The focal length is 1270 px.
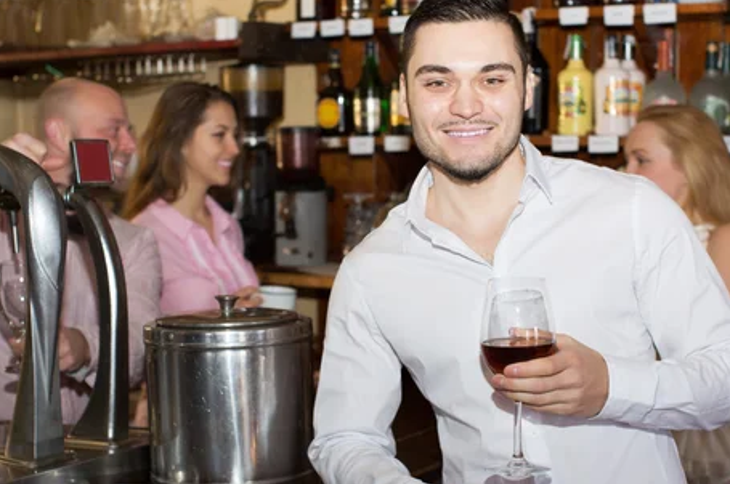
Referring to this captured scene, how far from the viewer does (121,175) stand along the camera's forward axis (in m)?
3.39

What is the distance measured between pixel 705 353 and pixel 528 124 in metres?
2.55

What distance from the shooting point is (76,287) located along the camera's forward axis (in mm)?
2859

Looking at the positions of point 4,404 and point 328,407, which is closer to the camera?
point 328,407

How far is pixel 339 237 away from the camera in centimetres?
496

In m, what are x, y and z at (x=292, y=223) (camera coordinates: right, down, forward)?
(-0.27, -0.07, 4.72)

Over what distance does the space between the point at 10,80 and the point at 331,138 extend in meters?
1.86

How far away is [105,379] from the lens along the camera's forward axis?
2.20m

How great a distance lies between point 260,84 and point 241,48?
0.21 metres

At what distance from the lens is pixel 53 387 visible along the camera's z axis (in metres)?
2.06

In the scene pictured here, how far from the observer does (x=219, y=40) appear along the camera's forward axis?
477 cm

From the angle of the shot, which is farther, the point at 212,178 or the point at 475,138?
the point at 212,178

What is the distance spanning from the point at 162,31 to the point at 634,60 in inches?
78.6

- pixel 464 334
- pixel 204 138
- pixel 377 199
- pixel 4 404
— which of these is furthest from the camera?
pixel 377 199

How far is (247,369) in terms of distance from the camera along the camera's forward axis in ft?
6.79

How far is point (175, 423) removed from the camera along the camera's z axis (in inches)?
82.5

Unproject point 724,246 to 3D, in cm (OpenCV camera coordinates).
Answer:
(80, 1, 283)

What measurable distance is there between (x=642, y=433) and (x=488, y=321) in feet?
1.24

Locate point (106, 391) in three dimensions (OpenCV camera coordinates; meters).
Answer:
(-0.45, 0.26, 2.20)

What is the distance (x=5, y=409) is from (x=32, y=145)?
2.22ft

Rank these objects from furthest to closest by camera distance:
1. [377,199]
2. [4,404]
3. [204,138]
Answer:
[377,199]
[204,138]
[4,404]

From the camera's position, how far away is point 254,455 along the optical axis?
209 cm

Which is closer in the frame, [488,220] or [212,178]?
[488,220]
